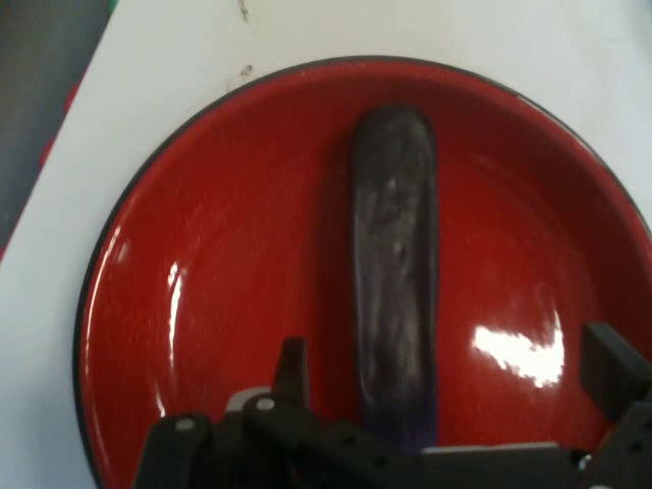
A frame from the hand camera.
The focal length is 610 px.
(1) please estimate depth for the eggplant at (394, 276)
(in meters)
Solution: 0.252 m.
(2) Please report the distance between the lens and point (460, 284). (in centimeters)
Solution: 28.4 cm.
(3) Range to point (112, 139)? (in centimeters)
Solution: 29.5 cm.
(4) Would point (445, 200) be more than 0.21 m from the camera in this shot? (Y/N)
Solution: Y.
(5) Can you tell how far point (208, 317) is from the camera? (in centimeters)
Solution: 27.9 cm.
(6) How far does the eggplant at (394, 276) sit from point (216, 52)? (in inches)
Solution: 5.7 in.
